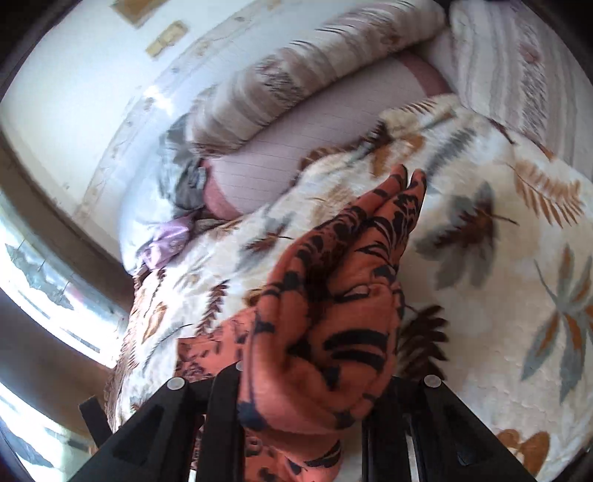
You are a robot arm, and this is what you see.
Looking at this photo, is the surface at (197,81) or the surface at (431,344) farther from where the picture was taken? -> the surface at (197,81)
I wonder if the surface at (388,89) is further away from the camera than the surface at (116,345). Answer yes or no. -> no
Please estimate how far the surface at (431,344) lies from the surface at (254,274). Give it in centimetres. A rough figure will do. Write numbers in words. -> thirty-two centimetres
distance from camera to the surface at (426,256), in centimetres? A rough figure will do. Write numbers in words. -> twenty-five centimetres
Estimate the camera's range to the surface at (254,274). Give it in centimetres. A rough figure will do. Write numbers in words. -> forty-two centimetres
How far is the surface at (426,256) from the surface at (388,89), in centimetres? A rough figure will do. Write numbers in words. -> forty-five centimetres
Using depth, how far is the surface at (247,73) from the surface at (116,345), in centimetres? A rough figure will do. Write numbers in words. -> one hundred twenty-nine centimetres
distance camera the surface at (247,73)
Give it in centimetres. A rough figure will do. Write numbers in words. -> thirty-seven centimetres
